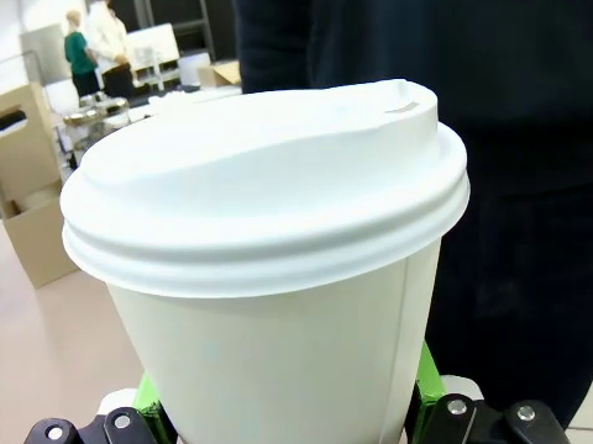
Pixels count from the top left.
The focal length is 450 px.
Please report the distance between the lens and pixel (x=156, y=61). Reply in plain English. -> The z-distance from the camera to pixel (x=156, y=61) is 467.5 cm.
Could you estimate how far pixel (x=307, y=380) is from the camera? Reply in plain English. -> The z-distance from the camera to pixel (x=307, y=380) is 8.0 cm.
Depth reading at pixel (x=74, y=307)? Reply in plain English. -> The camera sees pixel (x=74, y=307) at a depth of 41.8 cm.
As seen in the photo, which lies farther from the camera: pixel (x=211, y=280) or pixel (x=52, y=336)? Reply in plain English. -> In terms of distance to the camera, between pixel (x=211, y=280) and pixel (x=52, y=336) the larger belongs to pixel (x=52, y=336).
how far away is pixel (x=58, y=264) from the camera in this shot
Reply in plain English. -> From the viewpoint of this photo, pixel (x=58, y=264) is 47.8 cm away.
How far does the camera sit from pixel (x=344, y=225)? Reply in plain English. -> Seen from the camera, pixel (x=344, y=225) lies at a depth of 6.5 cm.
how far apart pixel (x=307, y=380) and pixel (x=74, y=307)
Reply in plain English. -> The distance of pixel (x=307, y=380) from pixel (x=74, y=307) is about 41.3 cm.
